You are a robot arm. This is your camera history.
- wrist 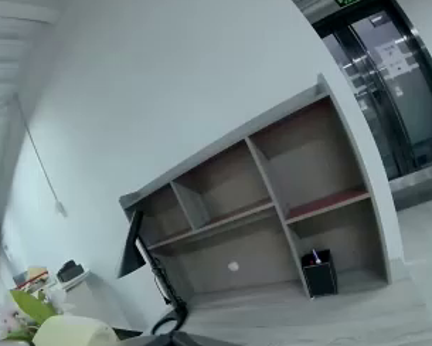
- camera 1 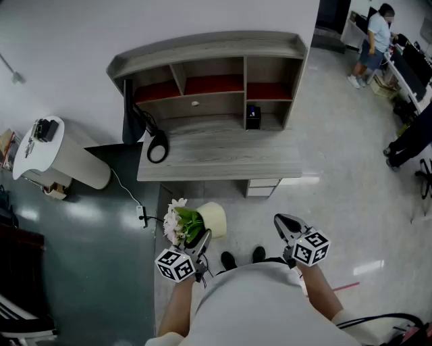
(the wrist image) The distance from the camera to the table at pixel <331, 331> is 43.4 cm.
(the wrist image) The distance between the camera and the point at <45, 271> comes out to 184.1 cm.
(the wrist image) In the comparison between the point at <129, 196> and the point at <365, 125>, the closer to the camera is the point at <365, 125>.
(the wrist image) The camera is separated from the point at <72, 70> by 119.5 cm.
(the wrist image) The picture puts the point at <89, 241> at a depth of 140.1 cm.
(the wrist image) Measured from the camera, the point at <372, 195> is 52.3 cm away.
